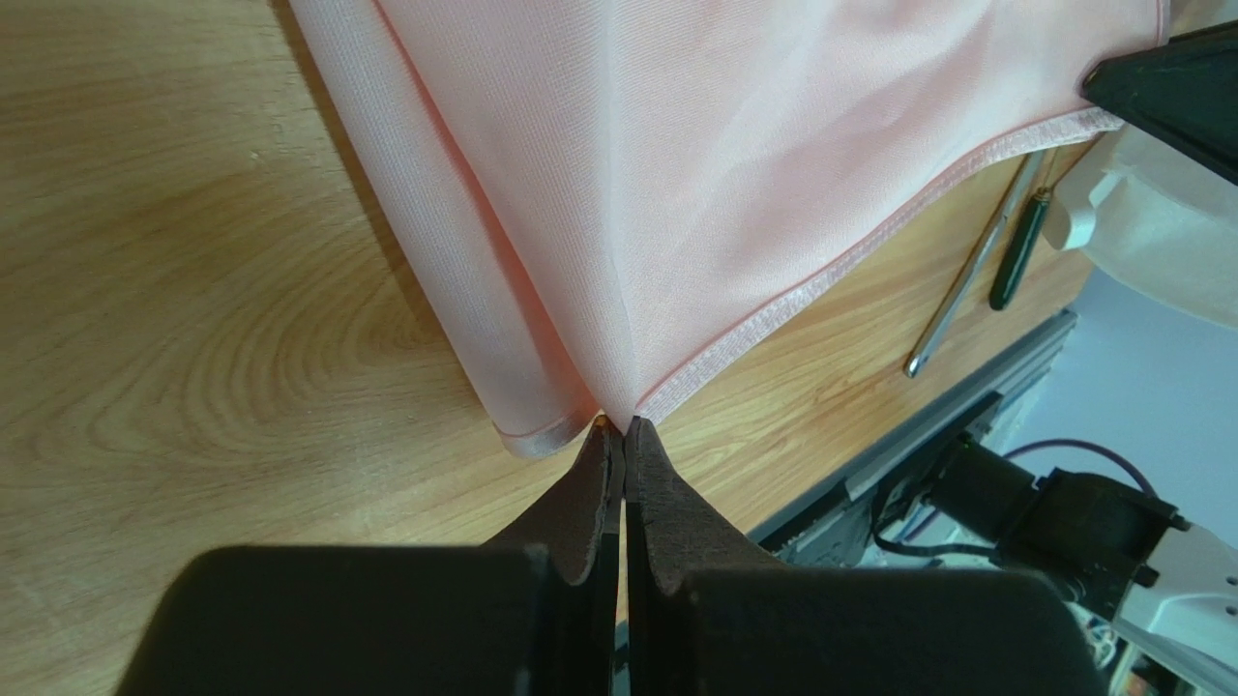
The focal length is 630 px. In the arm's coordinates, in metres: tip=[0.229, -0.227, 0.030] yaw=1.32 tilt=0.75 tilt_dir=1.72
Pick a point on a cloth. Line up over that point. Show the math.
Cloth: pixel (646, 160)
Where the gripper would land: (561, 383)
Error right in the image ≈ 0.022 m
Error up in the image ≈ 0.056 m
Image right, in the arm's axes = (cos(yaw), sin(yaw)) = (cos(1.32), sin(1.32)) = (0.248, 0.969)
Image up, in the arm's axes = (-sin(yaw), cos(yaw)) = (-0.969, 0.248)
Move = error right × image right + error up × image up = 0.022 × (0.248, 0.969) + 0.056 × (-0.969, 0.248) = (-0.049, 0.035) m
Target = tip + move = (0.229, -0.227) + (-0.049, 0.035) = (0.180, -0.192) m
Distance to move = √((-0.049)² + 0.035²) = 0.060 m
Lined up before the move (within 0.02 m)? 0.060 ≥ 0.02, so no
